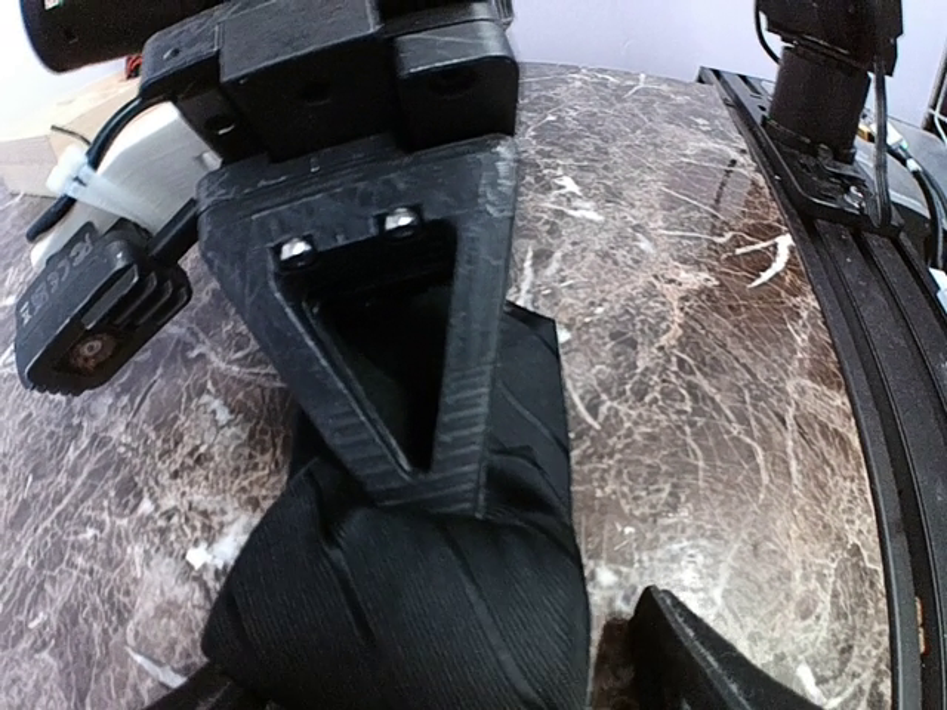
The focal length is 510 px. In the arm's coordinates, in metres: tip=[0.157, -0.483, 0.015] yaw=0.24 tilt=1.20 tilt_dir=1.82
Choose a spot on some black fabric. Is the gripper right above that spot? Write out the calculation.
Black fabric: pixel (360, 605)
Going straight down, the gripper lands at: (473, 625)
Gap right in the picture: about -0.015 m
Gap up in the picture: about -0.007 m (measured parallel to the ground, though from here the point appears above the landing spot)
Picture right, in the arm's axes = (cos(yaw), sin(yaw)) = (cos(0.24), sin(0.24)) = (0.971, 0.238)
Picture up, in the arm's axes = (-sin(yaw), cos(yaw)) = (-0.238, 0.971)
Move = gap right * picture right + gap up * picture up = -0.015 * (0.971, 0.238) + (-0.007) * (-0.238, 0.971) = (-0.013, -0.010) m
New position = tip + move = (0.157, -0.483) + (-0.013, -0.010) = (0.144, -0.493) m
Distance to move = sqrt((-0.013)^2 + (-0.010)^2) = 0.016 m
Lined up (within 0.02 m)? 0.016 < 0.02, so yes
